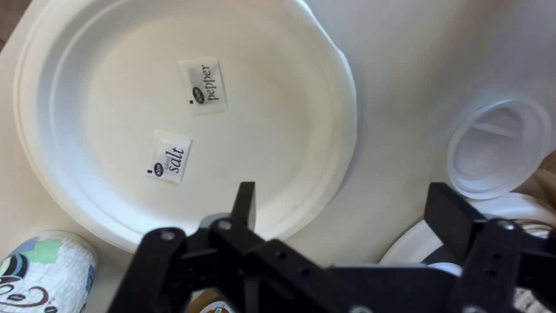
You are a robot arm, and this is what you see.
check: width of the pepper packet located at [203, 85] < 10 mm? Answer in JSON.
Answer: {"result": false}
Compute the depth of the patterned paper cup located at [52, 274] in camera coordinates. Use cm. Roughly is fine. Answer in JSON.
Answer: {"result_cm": 22}
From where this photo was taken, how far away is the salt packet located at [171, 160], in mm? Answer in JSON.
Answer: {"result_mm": 244}
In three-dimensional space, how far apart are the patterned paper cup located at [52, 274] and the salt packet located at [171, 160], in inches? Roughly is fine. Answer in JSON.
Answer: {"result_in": 4}
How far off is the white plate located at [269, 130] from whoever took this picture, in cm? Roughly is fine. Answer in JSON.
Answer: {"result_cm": 25}
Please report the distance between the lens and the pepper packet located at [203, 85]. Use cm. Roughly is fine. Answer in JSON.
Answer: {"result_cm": 22}
